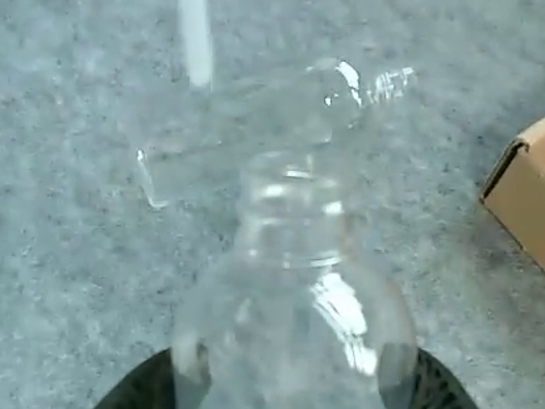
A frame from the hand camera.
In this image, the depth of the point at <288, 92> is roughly 0.256 m.
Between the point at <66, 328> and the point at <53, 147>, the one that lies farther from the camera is the point at <53, 147>.
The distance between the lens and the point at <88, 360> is 0.202 m.
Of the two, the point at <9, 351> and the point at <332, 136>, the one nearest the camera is the point at <9, 351>.
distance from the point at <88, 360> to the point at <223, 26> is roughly 0.154 m
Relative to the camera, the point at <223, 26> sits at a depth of 0.272 m.
